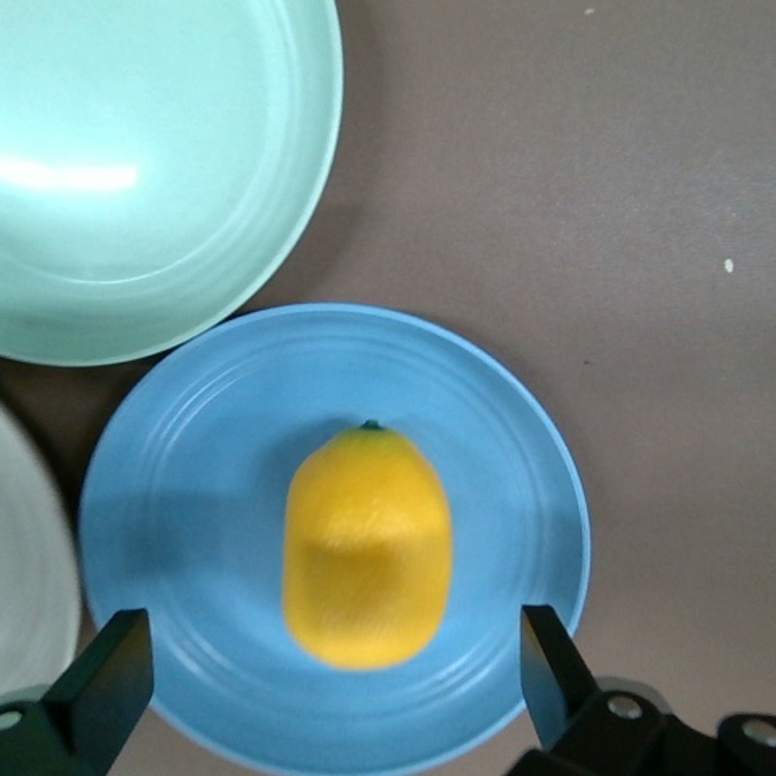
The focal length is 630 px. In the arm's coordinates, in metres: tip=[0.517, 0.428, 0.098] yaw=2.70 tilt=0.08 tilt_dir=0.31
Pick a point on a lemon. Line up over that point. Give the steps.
Lemon: pixel (369, 547)
Going straight down, the gripper lands at: (351, 548)
Offset right in the image ≈ 0.007 m
Offset up in the image ≈ 0.000 m
Image right, in the arm's axes = (cos(yaw), sin(yaw)) = (cos(2.70), sin(2.70)) = (-0.904, 0.427)
Image up, in the arm's axes = (-sin(yaw), cos(yaw)) = (-0.427, -0.904)
Move = offset right × image right + offset up × image up = 0.007 × (-0.904, 0.427) + 0.000 × (-0.427, -0.904) = (-0.006, 0.003) m
Target = tip + move = (0.517, 0.428) + (-0.006, 0.003) = (0.511, 0.431) m
Distance to move = √((-0.006)² + 0.003²) = 0.007 m
Lined up already (within 0.02 m)? 0.007 < 0.02, so yes
